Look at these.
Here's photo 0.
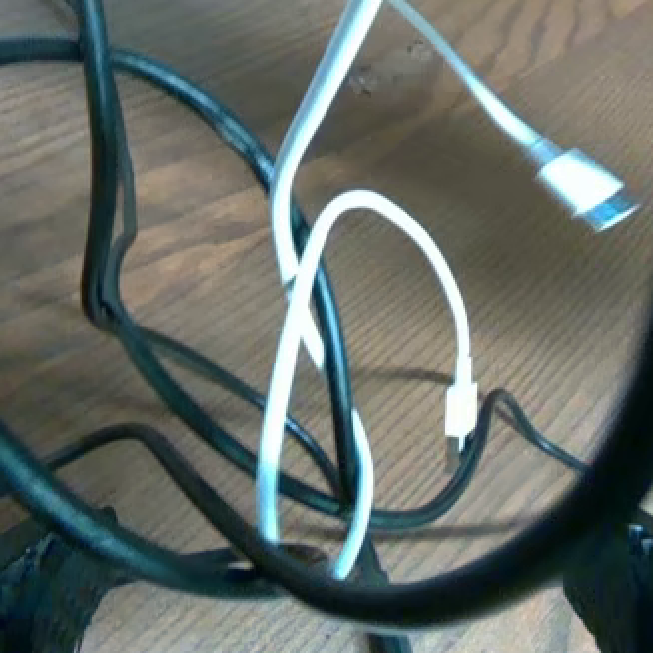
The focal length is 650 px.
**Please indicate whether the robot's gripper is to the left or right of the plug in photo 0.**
left

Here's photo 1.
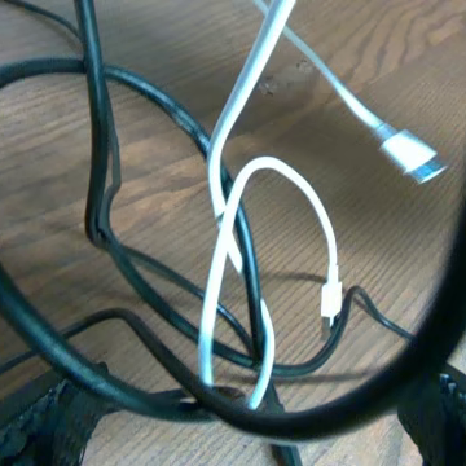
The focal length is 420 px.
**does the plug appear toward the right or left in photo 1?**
right

